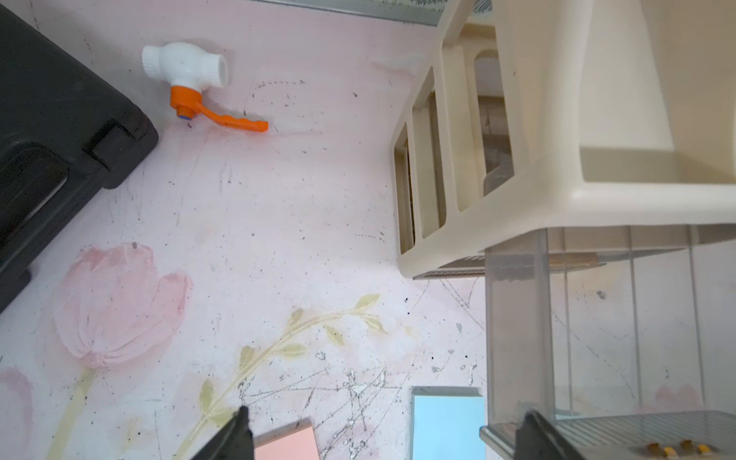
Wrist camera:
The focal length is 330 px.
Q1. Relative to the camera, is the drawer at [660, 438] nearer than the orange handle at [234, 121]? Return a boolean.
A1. true

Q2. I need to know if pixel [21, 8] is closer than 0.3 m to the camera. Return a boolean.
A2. false

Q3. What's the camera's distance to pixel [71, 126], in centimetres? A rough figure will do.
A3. 28 cm

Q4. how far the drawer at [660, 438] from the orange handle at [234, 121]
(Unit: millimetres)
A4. 412 mm

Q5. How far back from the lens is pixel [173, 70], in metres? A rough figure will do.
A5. 0.34 m

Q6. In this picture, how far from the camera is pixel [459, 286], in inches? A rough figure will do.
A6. 14 in

